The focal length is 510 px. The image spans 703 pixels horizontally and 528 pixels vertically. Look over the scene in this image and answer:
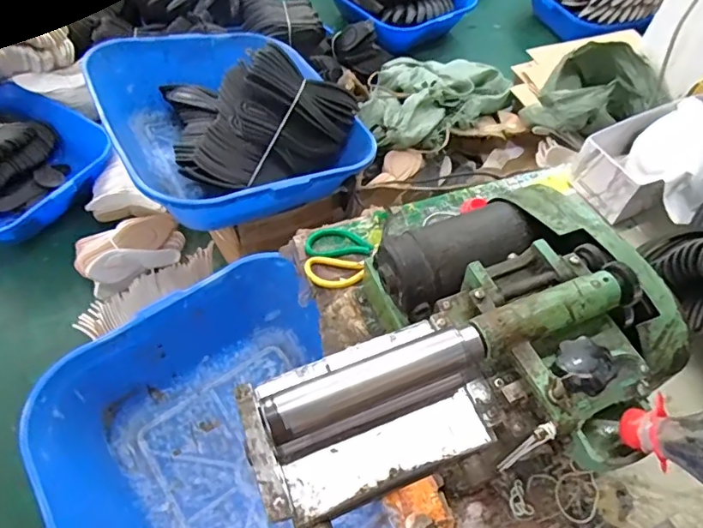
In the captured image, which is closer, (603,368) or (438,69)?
(603,368)

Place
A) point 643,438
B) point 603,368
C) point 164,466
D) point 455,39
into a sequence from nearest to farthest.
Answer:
point 603,368
point 643,438
point 164,466
point 455,39

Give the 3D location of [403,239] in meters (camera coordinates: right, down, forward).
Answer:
(0.056, -0.027, 0.548)

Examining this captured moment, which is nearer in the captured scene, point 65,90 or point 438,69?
point 438,69

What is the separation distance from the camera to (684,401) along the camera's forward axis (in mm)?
660

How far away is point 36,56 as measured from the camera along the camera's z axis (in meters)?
1.637

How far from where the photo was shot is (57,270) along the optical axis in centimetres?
154.3

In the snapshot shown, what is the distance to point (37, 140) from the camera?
164.6cm

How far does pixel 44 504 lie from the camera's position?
2.274ft

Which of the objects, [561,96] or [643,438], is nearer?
[643,438]

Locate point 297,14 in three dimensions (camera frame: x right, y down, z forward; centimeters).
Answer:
(-19.2, -89.6, 181.2)

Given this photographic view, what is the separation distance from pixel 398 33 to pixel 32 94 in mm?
1380

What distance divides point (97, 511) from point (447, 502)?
0.526 meters

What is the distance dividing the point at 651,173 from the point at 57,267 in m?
1.572

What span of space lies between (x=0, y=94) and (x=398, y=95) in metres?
1.327

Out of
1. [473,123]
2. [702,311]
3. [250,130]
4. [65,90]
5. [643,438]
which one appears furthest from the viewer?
[65,90]

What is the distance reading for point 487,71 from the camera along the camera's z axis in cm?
152.4

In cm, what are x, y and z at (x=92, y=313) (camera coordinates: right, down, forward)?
(-64.5, 12.3, 125.6)

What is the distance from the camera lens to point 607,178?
0.790 metres

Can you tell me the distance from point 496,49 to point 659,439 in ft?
7.345

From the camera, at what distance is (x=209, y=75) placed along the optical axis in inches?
53.05

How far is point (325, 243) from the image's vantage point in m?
0.773

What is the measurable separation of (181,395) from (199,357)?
76mm
